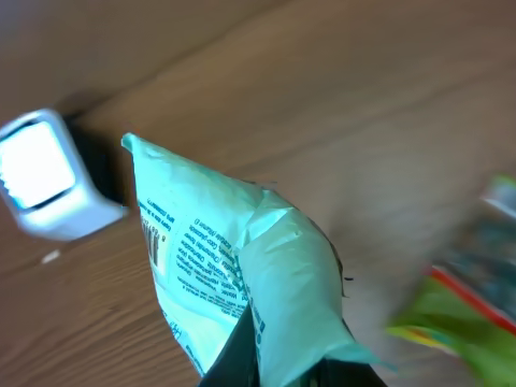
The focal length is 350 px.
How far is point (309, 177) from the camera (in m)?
0.341
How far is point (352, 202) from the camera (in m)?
0.322
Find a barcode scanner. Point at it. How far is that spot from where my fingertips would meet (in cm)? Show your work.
Where the fingertips would meet: at (290, 320), depth ≈ 9.5 cm
Barcode scanner: at (59, 204), depth ≈ 36.4 cm
Ahead = object depth − fingertip depth = 36.4 − 9.5 = 26.9 cm
Right of the fingertips ≈ -24.4 cm
Down from the fingertips ≈ -2.1 cm
Straight-line distance = √(ahead² + right² + down²) = √(26.9² + (-24.4)² + (-2.1)²) = 36.4 cm
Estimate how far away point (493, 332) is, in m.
0.245
